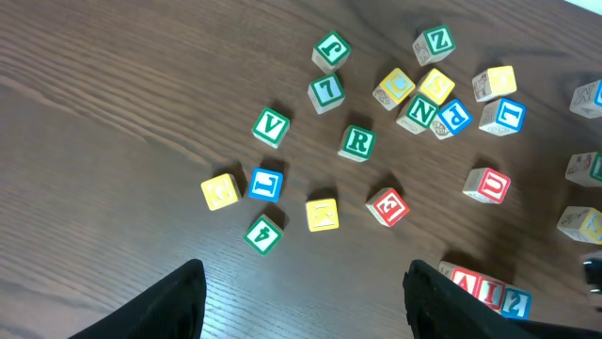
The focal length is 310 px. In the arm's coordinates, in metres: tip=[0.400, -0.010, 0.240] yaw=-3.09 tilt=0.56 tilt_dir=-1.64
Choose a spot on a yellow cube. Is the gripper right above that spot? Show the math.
Yellow cube: pixel (323, 216)
Where the gripper would land: (285, 221)
Offset right in the image ≈ 0.038 m
Offset up in the image ≈ 0.008 m
Image right, in the arm's axes = (cos(yaw), sin(yaw)) = (cos(-3.09), sin(-3.09)) = (-0.999, -0.052)
Image up, in the arm's axes = (-sin(yaw), cos(yaw)) = (0.052, -0.999)
Move = offset right × image right + offset up × image up = 0.038 × (-0.999, -0.052) + 0.008 × (0.052, -0.999) = (-0.038, -0.010) m
Target = tip + move = (0.400, -0.010) + (-0.038, -0.010) = (0.362, -0.020) m
Length of the move = √((-0.038)² + (-0.010)²) = 0.039 m
Lined up (within 0.02 m)? 0.039 ≥ 0.02, so no
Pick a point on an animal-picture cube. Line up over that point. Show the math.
Animal-picture cube: pixel (502, 118)
Where the gripper would land: (285, 221)
Offset right in the image ≈ 0.235 m
Offset up in the image ≈ 0.114 m
Image right, in the arm's axes = (cos(yaw), sin(yaw)) = (cos(-3.09), sin(-3.09)) = (-0.999, -0.052)
Image up, in the arm's axes = (-sin(yaw), cos(yaw)) = (0.052, -0.999)
Move = offset right × image right + offset up × image up = 0.235 × (-0.999, -0.052) + 0.114 × (0.052, -0.999) = (-0.229, -0.126) m
Target = tip + move = (0.400, -0.010) + (-0.229, -0.126) = (0.171, -0.136) m
Length of the move = √((-0.229)² + (-0.126)²) = 0.261 m
Already lined up (within 0.02 m)? 0.261 ≥ 0.02, so no
